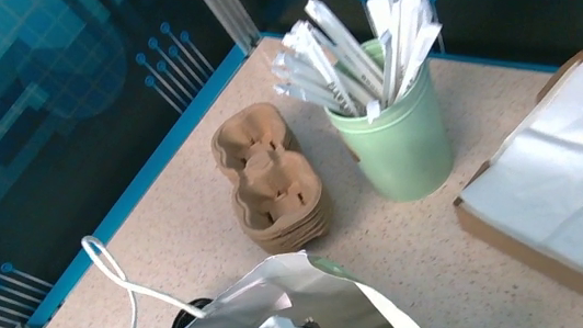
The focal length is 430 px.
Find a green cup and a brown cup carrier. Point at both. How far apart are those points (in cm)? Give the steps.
Green cup: pixel (403, 154), depth ≈ 44.5 cm
Brown cup carrier: pixel (281, 204), depth ≈ 54.3 cm
Gap across the image ≈ 13.2 cm
Depth gap = 54.3 - 44.5 = 9.8 cm
Straight-line distance = sqrt(gap across the image^2 + depth gap^2) = sqrt(13.2^2 + 9.8^2) = 16.4 cm
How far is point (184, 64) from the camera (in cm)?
84.4
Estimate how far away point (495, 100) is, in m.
0.52
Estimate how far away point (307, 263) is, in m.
0.24
